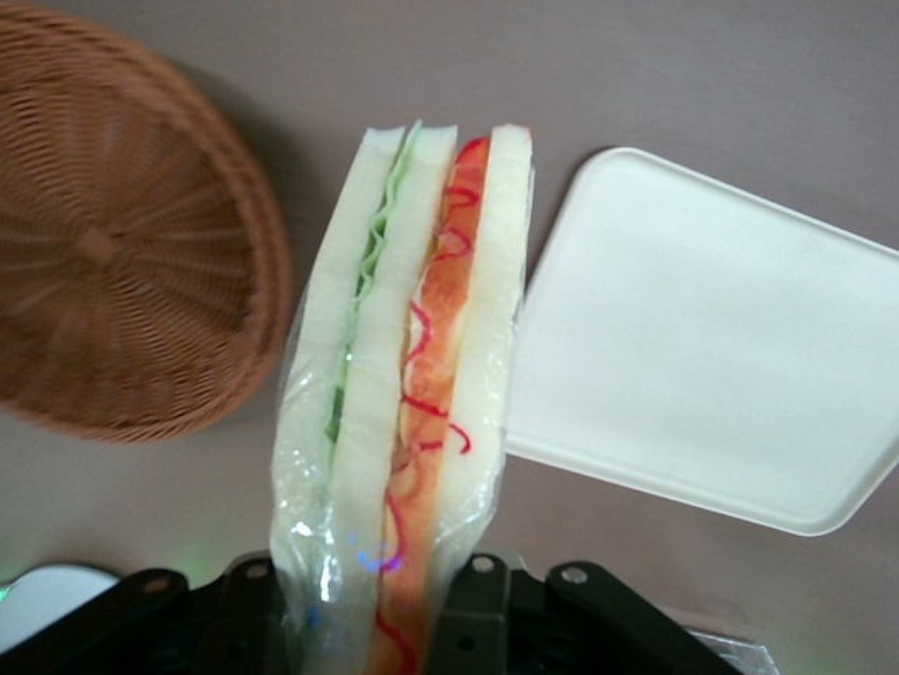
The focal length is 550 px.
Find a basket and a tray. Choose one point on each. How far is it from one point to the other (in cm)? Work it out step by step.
Basket: pixel (113, 267), depth ≈ 40.3 cm
Tray: pixel (703, 352), depth ≈ 44.9 cm
Gap across the image ≈ 46.4 cm
Depth gap = 44.9 − 40.3 = 4.6 cm
Distance = √(gap across the image² + depth gap²) = √(46.4² + 4.6²) = 46.6 cm
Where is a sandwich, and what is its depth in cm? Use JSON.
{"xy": [415, 352], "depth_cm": 12.8}
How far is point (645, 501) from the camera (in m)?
0.519
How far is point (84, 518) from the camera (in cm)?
52.8
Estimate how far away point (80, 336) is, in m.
0.430
